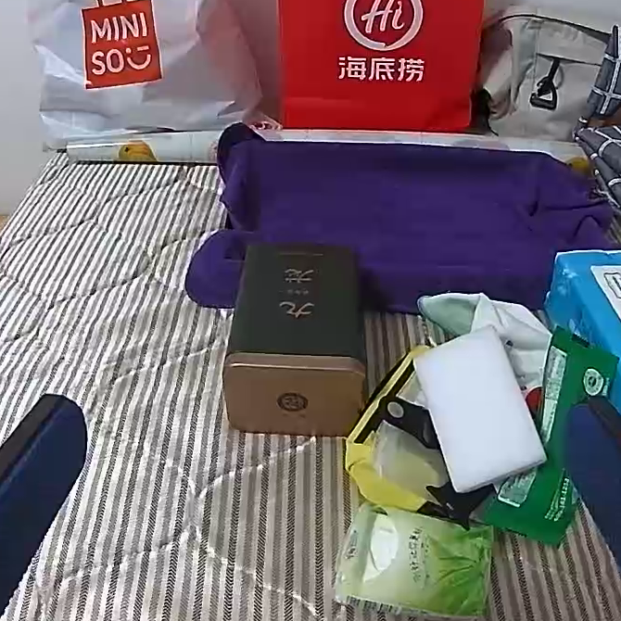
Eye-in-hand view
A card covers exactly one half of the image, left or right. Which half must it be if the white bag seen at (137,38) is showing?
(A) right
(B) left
(A) right
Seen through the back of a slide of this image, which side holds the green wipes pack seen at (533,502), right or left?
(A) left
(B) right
(A) left
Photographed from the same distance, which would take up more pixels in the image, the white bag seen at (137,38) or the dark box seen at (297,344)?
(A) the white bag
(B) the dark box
(A) the white bag
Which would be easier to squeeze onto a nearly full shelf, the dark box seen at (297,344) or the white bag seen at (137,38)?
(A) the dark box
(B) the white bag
(A) the dark box
